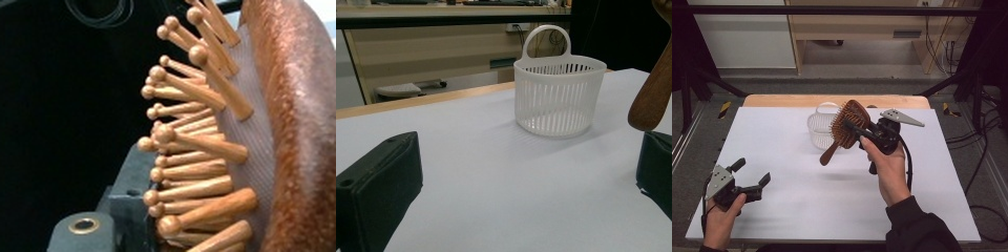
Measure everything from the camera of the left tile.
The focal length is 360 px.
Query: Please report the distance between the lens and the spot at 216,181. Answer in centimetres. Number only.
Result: 8.8
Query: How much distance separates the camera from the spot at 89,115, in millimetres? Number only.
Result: 1457
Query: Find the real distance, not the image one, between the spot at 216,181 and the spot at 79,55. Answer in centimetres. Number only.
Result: 141.2
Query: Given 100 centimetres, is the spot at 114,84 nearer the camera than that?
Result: No.
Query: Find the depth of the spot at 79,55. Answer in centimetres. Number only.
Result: 142.8
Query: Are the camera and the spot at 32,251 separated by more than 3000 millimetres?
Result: No.
